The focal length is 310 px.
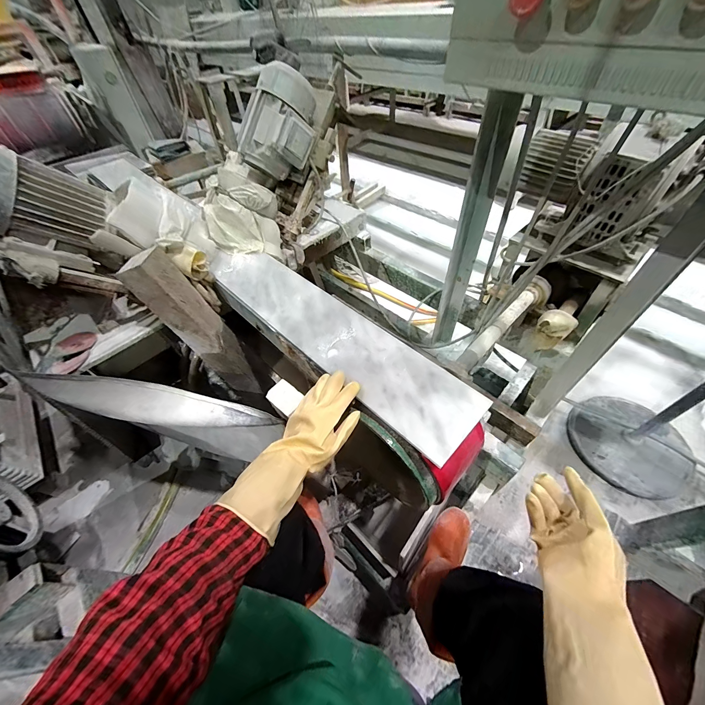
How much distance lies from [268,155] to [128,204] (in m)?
0.350

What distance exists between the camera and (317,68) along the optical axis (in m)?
1.683

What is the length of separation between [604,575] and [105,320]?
1.029 metres

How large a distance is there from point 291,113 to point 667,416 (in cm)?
147.3

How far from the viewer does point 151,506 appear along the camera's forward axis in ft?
3.590

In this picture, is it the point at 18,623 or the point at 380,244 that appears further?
the point at 380,244

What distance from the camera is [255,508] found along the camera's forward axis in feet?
1.175

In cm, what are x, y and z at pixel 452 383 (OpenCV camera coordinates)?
(17.8, 5.4, 54.4)

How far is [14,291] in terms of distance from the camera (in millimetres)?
676

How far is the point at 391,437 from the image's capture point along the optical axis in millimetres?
514

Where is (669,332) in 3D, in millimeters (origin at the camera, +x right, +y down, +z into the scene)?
(1655, -105, 1598)

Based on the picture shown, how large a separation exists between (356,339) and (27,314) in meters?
0.806

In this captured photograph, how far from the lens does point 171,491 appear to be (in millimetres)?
1122

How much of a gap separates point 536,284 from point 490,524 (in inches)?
32.42

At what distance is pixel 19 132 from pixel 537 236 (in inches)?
95.56

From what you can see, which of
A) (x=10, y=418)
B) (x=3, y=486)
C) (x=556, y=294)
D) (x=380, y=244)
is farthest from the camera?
(x=380, y=244)

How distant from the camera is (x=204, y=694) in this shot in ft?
0.973

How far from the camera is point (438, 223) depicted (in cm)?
223.1

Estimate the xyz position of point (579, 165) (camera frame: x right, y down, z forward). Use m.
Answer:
(0.535, -0.442, 0.722)

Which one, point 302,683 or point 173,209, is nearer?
point 302,683

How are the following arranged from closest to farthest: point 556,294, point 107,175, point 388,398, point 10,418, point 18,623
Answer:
point 388,398 < point 18,623 < point 556,294 < point 10,418 < point 107,175

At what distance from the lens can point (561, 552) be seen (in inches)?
14.32
